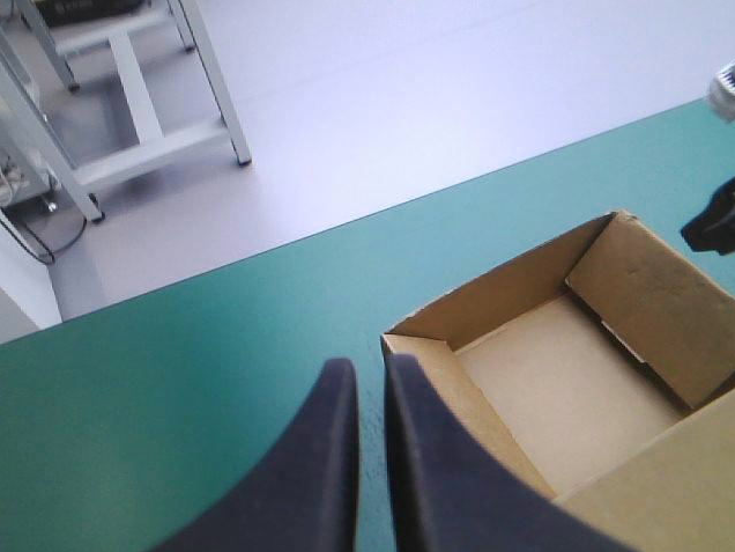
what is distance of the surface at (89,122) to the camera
2.18 metres
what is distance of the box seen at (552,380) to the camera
0.59 metres
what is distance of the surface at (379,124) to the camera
1.89 metres
